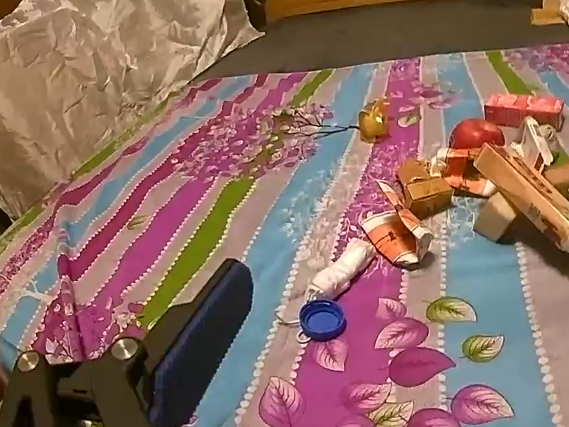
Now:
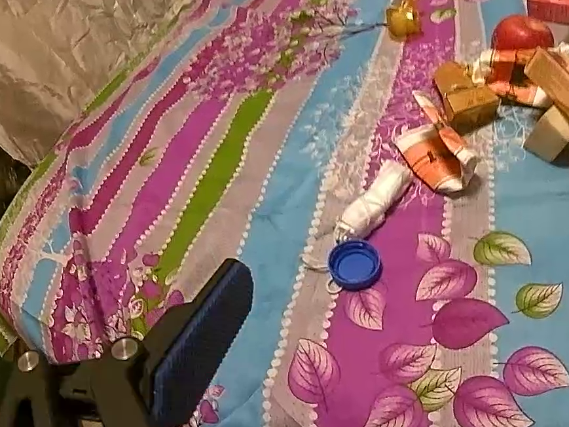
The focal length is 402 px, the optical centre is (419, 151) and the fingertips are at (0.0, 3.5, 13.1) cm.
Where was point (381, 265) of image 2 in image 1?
[345, 320]
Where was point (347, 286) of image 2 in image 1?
[315, 336]
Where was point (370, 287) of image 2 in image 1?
[335, 337]
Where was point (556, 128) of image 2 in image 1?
[500, 211]
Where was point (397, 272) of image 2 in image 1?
[359, 326]
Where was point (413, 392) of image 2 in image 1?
[370, 421]
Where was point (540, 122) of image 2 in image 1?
[486, 207]
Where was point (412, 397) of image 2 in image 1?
[369, 425]
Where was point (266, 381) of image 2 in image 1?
[238, 410]
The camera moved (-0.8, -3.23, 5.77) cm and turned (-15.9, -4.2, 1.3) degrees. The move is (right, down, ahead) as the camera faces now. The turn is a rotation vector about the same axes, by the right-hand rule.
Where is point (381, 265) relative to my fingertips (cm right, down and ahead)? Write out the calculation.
Same point in image 1: (345, 320)
Lens distortion: too large to triangulate
Estimated depth: about 29.0 cm
Right of the camera: about -2.8 cm
Down from the camera: about 8.5 cm
Offset = (right, down, depth) - fingertips = (-2.8, 8.5, 29.0) - (0.0, 3.5, 13.1) = (-2.8, 5.0, 15.9) cm
Between the fingers? no
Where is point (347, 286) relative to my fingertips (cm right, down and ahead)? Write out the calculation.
Same point in image 1: (315, 336)
Lens distortion: too large to triangulate
Estimated depth: about 27.9 cm
Right of the camera: about -5.3 cm
Down from the camera: about 9.9 cm
Offset = (right, down, depth) - fingertips = (-5.3, 9.9, 27.9) - (0.0, 3.5, 13.1) = (-5.3, 6.4, 14.8) cm
Between the fingers? no
